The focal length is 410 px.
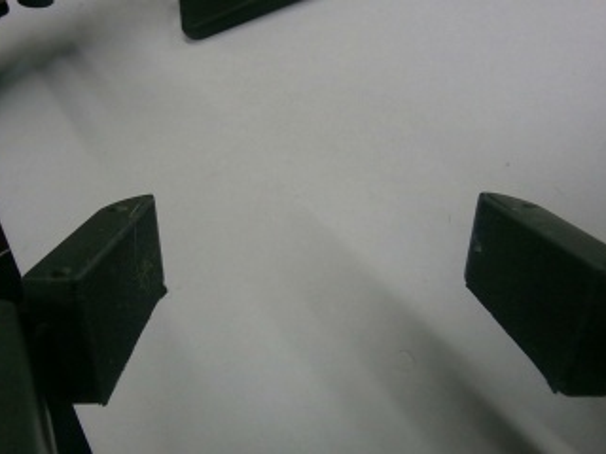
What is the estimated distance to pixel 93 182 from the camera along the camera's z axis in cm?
22.2

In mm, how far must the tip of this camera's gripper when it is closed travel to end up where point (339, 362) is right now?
47

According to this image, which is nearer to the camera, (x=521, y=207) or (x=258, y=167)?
(x=521, y=207)

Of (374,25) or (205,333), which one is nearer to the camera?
(205,333)

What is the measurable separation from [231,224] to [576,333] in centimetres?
13.7

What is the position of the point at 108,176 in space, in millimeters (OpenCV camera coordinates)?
(-107, -28, 221)

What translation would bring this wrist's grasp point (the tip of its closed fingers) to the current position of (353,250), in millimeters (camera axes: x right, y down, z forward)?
(15, 3, 48)

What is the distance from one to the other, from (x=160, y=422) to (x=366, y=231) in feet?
0.34

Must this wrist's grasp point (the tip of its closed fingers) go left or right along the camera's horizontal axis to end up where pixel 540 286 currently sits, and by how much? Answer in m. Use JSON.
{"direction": "right", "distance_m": 0.042}

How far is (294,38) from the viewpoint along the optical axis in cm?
25.2

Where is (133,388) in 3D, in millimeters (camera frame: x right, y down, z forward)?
(-63, 60, 149)

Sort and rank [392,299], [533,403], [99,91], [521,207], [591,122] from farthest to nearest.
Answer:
[99,91] → [591,122] → [392,299] → [533,403] → [521,207]

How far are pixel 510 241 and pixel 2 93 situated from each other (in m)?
0.37

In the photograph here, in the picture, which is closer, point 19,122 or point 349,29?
point 349,29

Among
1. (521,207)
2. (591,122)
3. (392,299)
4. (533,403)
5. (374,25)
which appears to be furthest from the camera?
(374,25)

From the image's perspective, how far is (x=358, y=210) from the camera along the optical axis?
17.0cm

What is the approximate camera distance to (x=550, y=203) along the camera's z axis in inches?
5.99

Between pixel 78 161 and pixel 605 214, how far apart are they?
25.5 cm

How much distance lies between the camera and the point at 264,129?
0.21 m

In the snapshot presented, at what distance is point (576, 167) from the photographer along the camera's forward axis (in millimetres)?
157

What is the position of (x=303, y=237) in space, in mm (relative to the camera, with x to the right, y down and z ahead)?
(0, 4, 169)

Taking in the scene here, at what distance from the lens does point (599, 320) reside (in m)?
0.07

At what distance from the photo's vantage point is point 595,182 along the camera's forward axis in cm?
15.2

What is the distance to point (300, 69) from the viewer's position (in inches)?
9.21

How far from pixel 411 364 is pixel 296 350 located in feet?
0.13

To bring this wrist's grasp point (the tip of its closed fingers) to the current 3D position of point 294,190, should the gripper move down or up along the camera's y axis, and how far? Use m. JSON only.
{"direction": "up", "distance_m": 0.023}
